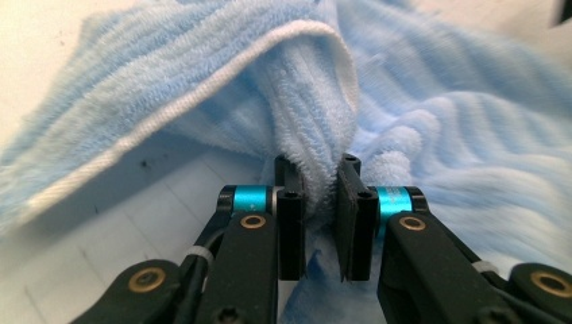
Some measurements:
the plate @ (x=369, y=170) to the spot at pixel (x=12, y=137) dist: No plate visible.
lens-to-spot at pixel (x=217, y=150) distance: 137 mm.
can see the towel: Yes.
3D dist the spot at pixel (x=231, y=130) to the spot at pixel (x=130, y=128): 36 mm.
